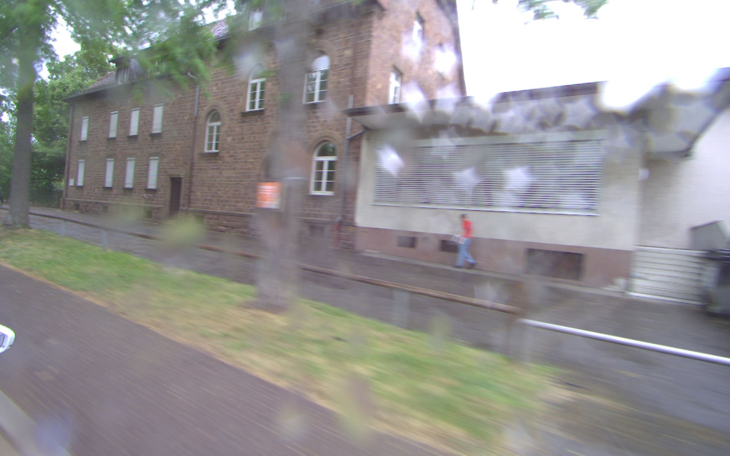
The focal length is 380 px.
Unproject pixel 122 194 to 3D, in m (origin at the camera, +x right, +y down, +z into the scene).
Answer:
(-16.01, -2.78, 24.61)

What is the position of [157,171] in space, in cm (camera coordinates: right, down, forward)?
(-1259, -389, 2258)

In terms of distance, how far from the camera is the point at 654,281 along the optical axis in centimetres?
984

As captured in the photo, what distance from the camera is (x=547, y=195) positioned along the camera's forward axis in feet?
37.1

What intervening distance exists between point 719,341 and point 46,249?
12978 millimetres

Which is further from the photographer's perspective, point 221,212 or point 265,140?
point 221,212

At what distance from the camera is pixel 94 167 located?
1053 inches

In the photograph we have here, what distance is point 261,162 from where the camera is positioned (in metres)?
17.8

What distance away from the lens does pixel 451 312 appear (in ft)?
20.8

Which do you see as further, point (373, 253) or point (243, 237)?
point (243, 237)

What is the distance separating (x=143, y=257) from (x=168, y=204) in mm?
14652

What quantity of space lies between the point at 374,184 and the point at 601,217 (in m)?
7.59

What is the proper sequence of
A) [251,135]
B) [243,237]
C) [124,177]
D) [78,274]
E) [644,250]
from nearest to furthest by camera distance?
[78,274], [644,250], [243,237], [251,135], [124,177]

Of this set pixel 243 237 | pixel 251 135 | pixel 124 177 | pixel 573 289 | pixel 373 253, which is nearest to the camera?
pixel 573 289

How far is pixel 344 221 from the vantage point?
1507 cm

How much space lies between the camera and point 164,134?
73.2 feet

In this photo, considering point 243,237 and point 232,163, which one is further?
point 232,163

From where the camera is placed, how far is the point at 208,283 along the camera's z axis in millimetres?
6388

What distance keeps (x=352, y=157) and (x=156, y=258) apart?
845cm

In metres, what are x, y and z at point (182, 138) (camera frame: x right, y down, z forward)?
(-10.49, -5.47, 21.33)

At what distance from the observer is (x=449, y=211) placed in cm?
1289

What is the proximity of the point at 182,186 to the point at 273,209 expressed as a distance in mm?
19268

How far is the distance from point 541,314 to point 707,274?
15.1 feet
